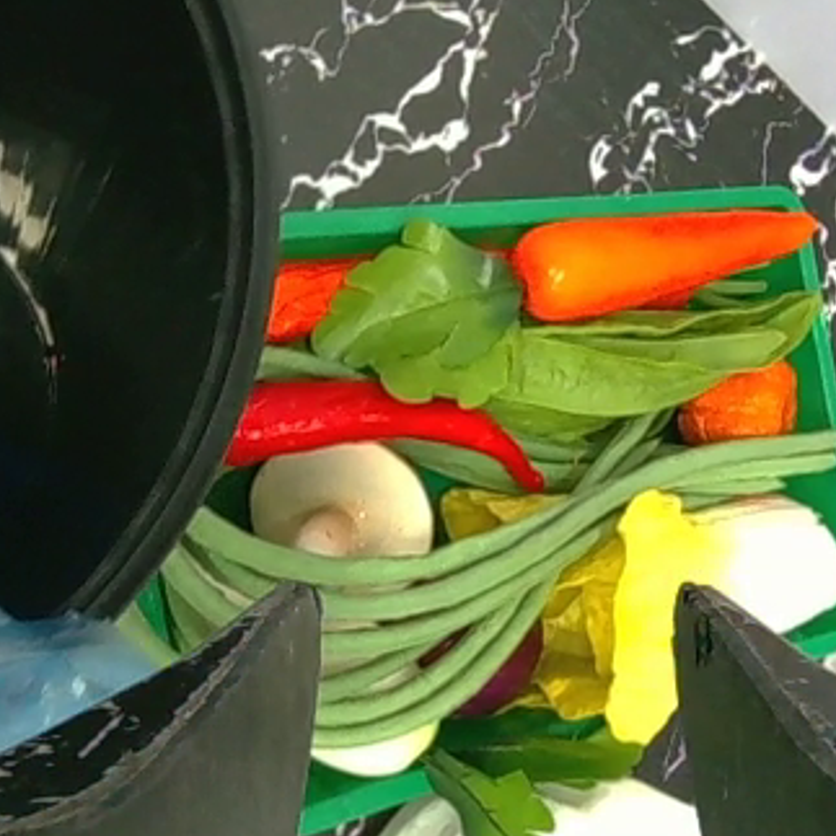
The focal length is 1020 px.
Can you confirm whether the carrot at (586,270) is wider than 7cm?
no
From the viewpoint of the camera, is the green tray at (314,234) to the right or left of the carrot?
left
